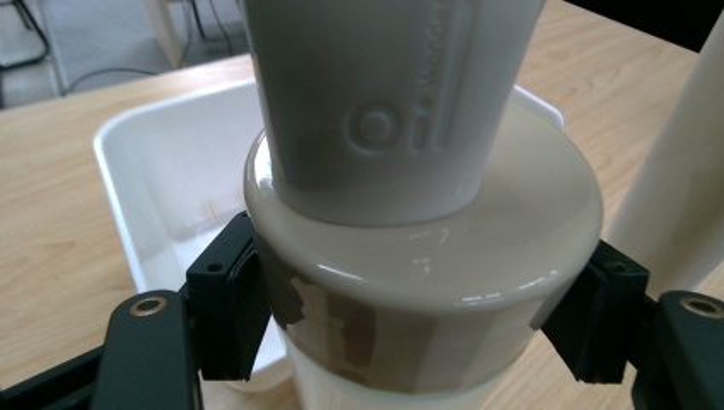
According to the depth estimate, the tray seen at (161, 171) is twenty-two centimetres from the camera.
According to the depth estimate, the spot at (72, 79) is one hundred forty-six centimetres from the camera.
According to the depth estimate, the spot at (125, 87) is thirty-seven centimetres from the camera.
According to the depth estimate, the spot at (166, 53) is one hundred fifty-nine centimetres from the camera.
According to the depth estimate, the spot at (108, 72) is one hundred fifty-two centimetres from the camera.
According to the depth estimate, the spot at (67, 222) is twenty-six centimetres from the camera.
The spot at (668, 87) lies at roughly forty-four centimetres from the camera.
